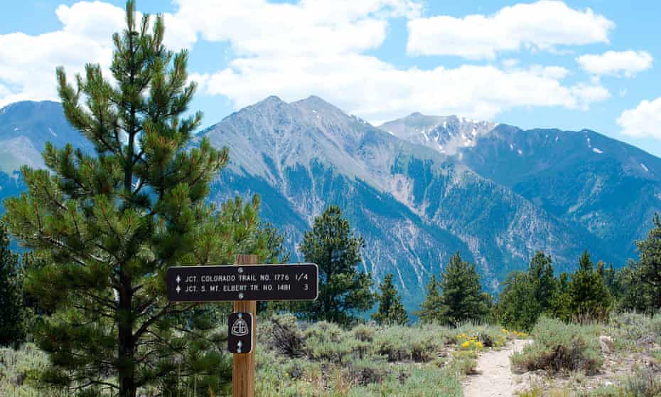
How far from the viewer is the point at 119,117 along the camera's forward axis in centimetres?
867

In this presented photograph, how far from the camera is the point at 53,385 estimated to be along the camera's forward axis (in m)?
7.67

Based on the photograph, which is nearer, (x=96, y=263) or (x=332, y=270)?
(x=96, y=263)

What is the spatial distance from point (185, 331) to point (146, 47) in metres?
4.65

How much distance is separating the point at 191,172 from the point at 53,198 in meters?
1.97

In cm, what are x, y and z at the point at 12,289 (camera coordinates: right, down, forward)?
(-1192, 340, 2038)

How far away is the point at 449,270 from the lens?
4056cm

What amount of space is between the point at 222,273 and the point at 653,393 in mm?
6145

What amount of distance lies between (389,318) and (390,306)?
3.47 m

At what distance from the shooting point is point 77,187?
816 cm

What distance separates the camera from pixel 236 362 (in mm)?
5754

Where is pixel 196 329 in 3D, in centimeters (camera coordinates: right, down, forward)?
(-211, 205, 856)

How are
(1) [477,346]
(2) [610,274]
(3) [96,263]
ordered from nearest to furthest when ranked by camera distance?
(3) [96,263] < (1) [477,346] < (2) [610,274]

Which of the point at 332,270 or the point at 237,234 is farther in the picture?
the point at 332,270

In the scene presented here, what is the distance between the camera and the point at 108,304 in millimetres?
8148

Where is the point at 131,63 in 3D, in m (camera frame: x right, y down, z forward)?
(-3.26, -2.20, 8.88)

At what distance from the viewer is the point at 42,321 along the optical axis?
7.74 meters

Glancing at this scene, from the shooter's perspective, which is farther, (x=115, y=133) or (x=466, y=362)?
(x=466, y=362)

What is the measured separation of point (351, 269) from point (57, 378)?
19.2m

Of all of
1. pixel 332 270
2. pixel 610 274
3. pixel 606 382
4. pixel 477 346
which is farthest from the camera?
pixel 610 274

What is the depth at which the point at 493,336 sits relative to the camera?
608 inches

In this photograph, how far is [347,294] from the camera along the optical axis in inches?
1006

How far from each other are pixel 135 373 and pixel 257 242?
2.56 meters
